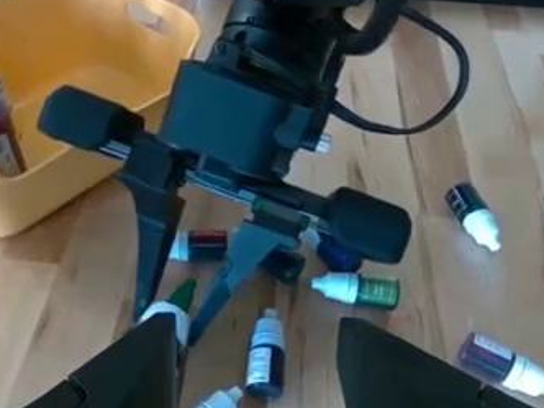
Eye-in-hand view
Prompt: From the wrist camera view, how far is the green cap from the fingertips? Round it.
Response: 18 cm

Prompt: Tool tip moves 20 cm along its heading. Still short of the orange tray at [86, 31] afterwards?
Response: yep

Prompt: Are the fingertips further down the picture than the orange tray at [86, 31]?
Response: yep

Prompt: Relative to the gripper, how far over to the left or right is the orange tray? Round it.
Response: 12 cm left

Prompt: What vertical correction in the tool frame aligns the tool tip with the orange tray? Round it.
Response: 8 cm up

